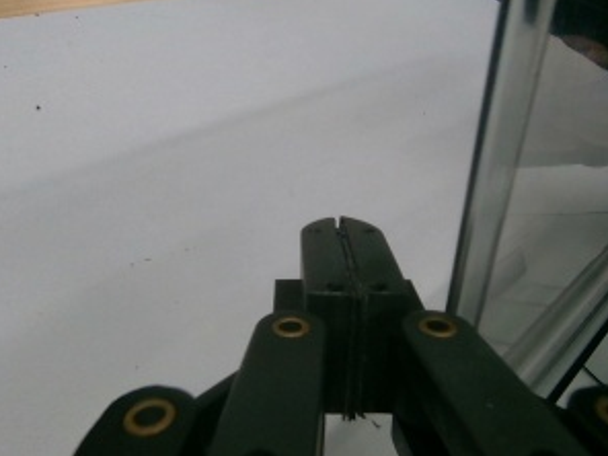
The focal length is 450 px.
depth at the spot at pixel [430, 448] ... 6.5cm
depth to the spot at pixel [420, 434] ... 6.8cm
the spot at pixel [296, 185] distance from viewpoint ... 21.3cm
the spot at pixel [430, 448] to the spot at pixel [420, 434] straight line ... 0.3cm
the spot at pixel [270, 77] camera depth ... 26.3cm
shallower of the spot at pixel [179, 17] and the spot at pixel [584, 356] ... the spot at pixel [584, 356]
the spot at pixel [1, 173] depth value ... 17.5cm
